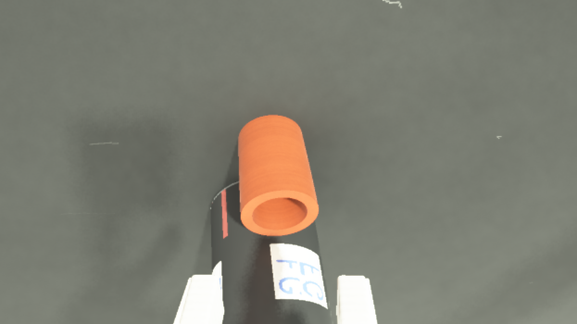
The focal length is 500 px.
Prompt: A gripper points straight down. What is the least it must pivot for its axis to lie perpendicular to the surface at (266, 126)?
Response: 88°

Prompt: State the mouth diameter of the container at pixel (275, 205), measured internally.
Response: 2.3 cm

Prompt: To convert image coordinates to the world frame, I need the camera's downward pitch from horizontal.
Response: 41°

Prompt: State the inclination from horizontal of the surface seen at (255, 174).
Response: 89°

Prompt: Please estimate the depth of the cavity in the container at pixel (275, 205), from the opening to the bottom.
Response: 3.7 cm

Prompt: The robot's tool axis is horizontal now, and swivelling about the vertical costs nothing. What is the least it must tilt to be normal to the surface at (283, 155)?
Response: 2°

